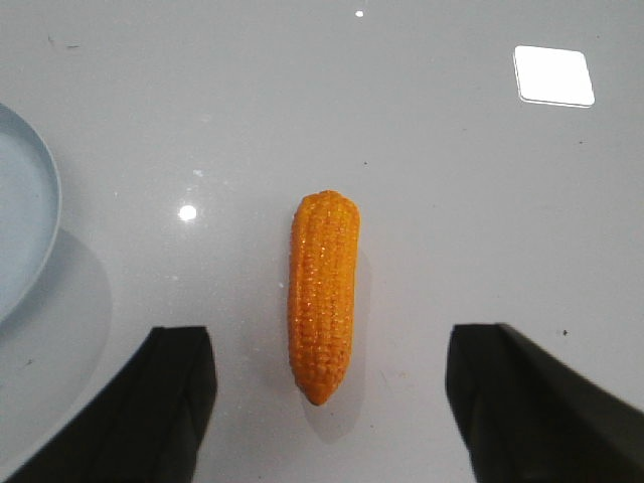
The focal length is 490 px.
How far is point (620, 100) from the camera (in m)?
0.448
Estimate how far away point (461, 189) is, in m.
0.389
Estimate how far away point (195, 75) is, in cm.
43.3
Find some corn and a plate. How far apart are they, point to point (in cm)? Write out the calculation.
Corn: pixel (325, 230), depth ≈ 31.4 cm
Plate: pixel (30, 181), depth ≈ 36.7 cm
Difference in the image plane ≈ 21.9 cm
Depth difference = 36.7 − 31.4 = 5.3 cm
Straight-line distance = √(difference in the image plane² + depth difference²) = √(21.9² + 5.3²) = 22.5 cm
